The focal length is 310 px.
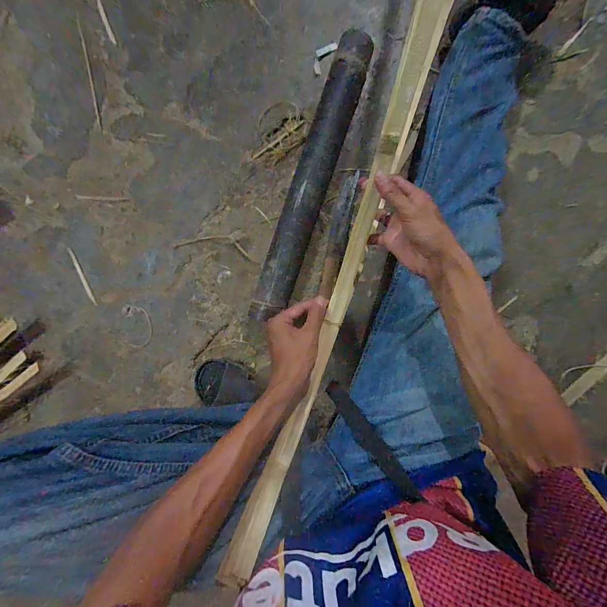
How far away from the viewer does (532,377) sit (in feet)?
0.992

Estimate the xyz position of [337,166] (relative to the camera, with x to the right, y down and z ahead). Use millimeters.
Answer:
(67, -272, 612)

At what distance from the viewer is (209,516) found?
0.304m

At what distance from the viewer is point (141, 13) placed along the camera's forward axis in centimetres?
62.5

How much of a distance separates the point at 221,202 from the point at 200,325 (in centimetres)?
25.7

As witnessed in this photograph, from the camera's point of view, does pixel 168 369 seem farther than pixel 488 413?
Yes

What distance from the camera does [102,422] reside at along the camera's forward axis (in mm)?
350

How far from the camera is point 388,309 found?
1.577 ft

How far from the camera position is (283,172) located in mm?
635

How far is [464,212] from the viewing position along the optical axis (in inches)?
18.65

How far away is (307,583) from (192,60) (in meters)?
0.847

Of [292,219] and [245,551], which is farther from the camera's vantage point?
[292,219]

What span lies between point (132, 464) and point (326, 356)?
10.15 inches

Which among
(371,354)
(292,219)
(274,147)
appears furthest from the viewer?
(274,147)

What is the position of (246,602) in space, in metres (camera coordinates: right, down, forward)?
(-0.045, 0.232, 0.239)

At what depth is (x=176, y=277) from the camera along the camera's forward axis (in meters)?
0.638

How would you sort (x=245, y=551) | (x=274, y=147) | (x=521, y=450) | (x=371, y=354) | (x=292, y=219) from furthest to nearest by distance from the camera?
(x=274, y=147), (x=292, y=219), (x=371, y=354), (x=245, y=551), (x=521, y=450)

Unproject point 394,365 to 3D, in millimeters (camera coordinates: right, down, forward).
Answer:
(131, 89, 440)

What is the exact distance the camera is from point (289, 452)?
1.284 feet

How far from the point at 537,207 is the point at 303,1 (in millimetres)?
633

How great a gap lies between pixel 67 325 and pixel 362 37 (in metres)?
0.807

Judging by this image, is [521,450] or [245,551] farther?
[245,551]

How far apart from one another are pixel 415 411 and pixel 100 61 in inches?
34.60
